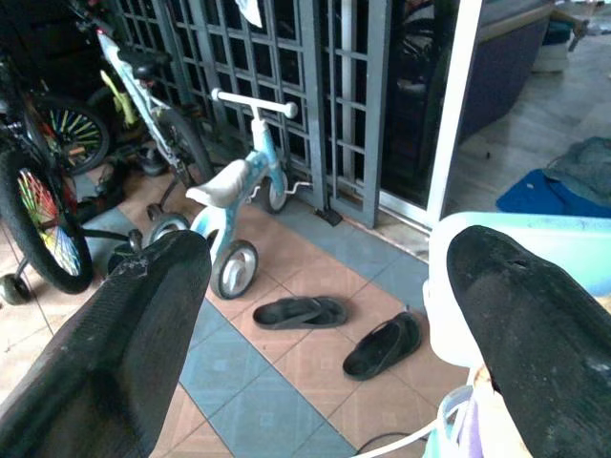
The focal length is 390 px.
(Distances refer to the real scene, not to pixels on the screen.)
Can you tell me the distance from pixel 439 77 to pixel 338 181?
463 mm

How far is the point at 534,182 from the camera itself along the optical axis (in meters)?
1.281

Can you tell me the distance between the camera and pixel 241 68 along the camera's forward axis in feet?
4.409

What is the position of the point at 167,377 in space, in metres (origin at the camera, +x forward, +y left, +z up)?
(0.075, 0.027, -0.030)

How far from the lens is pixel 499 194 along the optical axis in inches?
50.00

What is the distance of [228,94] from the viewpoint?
3.874 ft

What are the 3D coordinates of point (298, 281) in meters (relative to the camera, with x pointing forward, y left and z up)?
(1.129, 0.024, -0.160)

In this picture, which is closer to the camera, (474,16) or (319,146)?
(474,16)

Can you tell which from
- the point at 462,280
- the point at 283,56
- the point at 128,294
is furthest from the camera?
the point at 283,56

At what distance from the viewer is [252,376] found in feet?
3.028

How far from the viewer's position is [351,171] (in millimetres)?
1245

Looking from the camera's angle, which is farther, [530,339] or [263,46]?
[263,46]

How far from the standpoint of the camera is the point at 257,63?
126.8 centimetres

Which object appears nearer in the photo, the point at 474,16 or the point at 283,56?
the point at 474,16

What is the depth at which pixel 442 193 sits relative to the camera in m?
1.130

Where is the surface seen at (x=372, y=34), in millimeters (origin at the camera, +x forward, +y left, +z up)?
(922, -160, 463)

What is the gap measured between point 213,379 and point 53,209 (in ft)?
2.242

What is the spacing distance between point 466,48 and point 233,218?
0.766 meters

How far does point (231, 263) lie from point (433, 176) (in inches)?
25.08

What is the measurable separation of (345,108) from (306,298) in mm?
558

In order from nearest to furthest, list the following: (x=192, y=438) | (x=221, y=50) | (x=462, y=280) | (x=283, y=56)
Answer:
1. (x=462, y=280)
2. (x=192, y=438)
3. (x=283, y=56)
4. (x=221, y=50)

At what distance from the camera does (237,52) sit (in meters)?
1.317

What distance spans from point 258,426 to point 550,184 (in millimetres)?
1161
